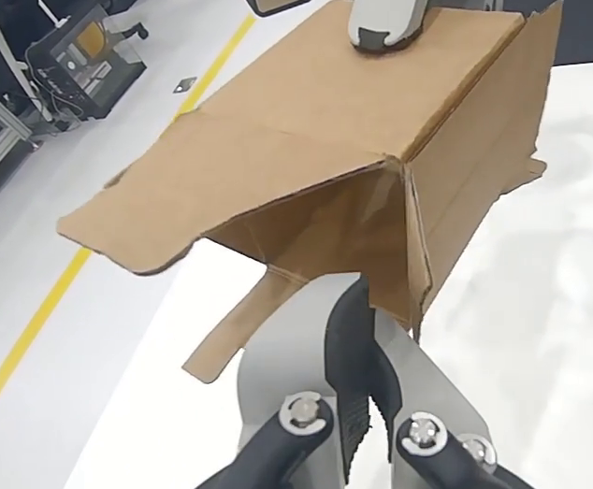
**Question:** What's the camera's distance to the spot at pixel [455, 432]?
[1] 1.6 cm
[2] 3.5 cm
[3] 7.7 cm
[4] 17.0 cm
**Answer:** 3

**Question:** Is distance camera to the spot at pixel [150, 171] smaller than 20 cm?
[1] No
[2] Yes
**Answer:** 2

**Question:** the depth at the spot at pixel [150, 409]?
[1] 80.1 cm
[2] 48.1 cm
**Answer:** 2

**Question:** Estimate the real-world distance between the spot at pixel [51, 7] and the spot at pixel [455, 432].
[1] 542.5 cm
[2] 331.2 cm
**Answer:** 2

